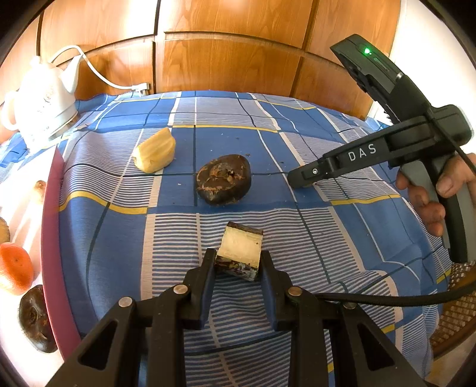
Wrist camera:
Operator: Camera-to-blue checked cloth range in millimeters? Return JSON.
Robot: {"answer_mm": 145}
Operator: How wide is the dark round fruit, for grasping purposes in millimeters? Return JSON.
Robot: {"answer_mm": 46}
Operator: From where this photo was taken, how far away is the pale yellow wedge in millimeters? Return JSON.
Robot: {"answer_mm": 159}
